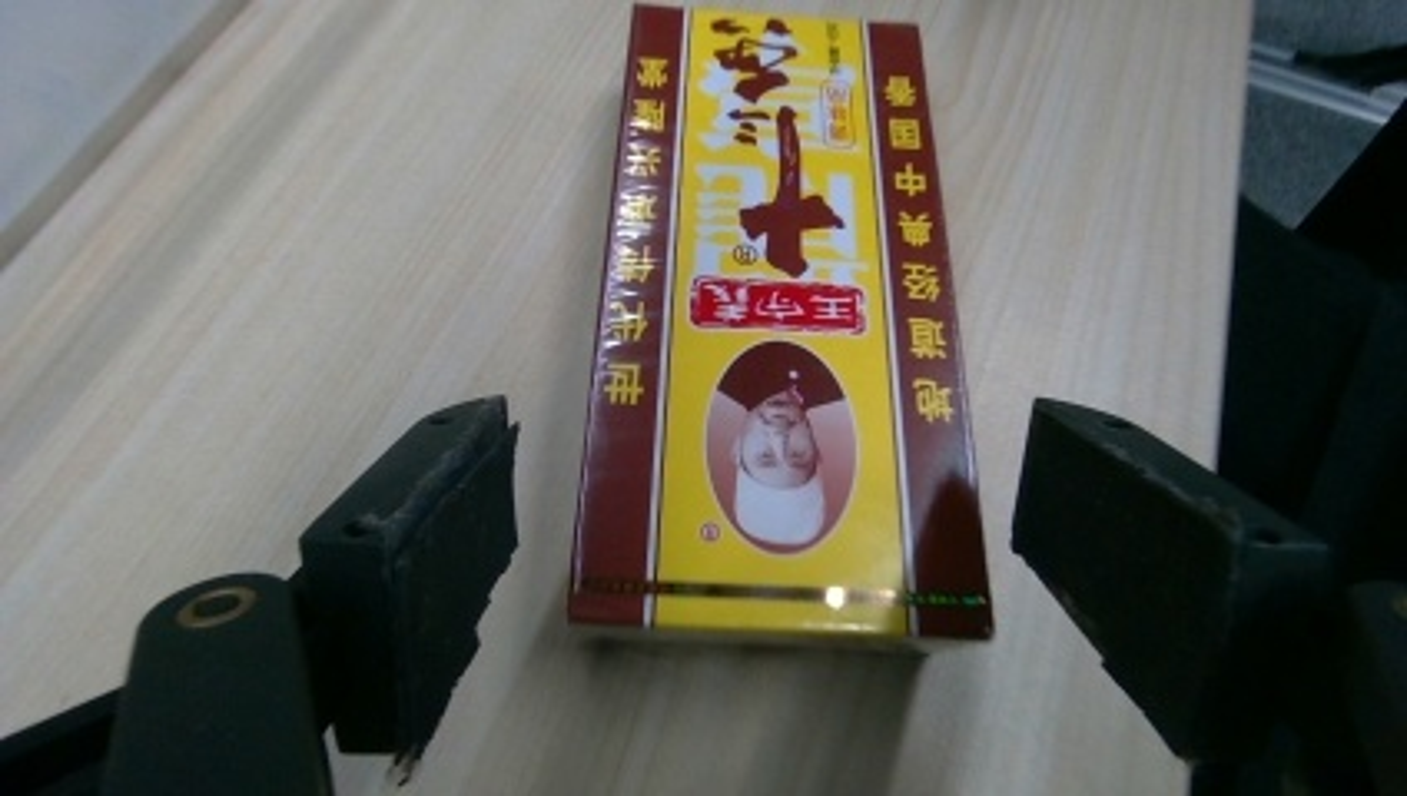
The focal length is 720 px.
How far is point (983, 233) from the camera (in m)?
0.153
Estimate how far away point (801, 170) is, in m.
0.124
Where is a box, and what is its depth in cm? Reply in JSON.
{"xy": [778, 522], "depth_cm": 10.0}
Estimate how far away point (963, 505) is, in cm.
9.9
